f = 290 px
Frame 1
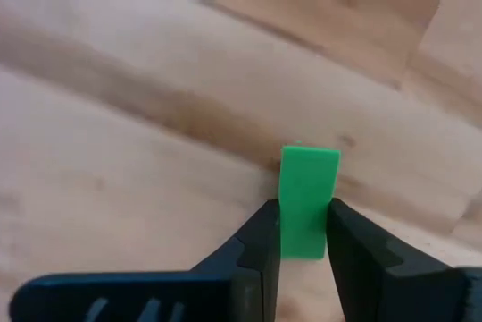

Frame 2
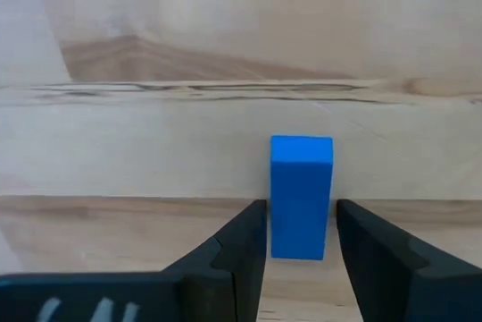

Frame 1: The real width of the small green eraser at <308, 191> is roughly 1.7cm.
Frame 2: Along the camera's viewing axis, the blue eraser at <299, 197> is 9.8cm out.
